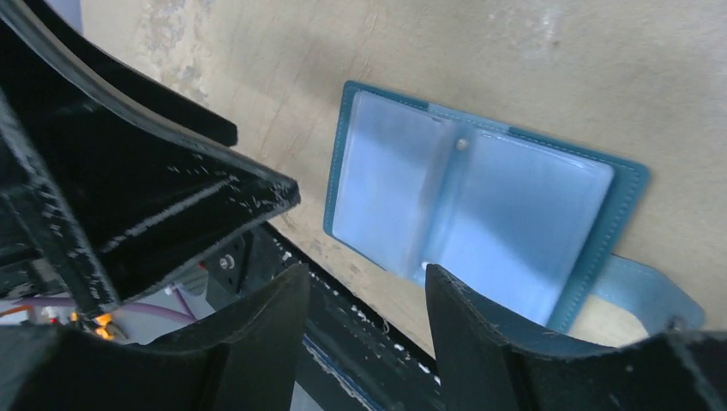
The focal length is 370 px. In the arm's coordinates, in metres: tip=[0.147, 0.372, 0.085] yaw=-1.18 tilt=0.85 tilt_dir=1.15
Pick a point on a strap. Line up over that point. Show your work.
Strap: at (632, 286)
Where the gripper would land: (443, 236)
Offset right in the image: about 0.086 m
Offset up in the image: about -0.007 m
Image right, in the arm's axes = (cos(yaw), sin(yaw)) = (cos(-1.18), sin(-1.18)) = (0.381, -0.925)
Image up, in the arm's axes = (-sin(yaw), cos(yaw)) = (0.925, 0.381)
Move = offset right * image right + offset up * image up = 0.086 * (0.381, -0.925) + (-0.007) * (0.925, 0.381) = (0.026, -0.082) m
New position = tip + move = (0.147, 0.372) + (0.026, -0.082) = (0.173, 0.290) m
Distance to move = sqrt(0.026^2 + (-0.082)^2) = 0.086 m
Lined up to begin with (within 0.02 m)? 0.086 >= 0.02, so no
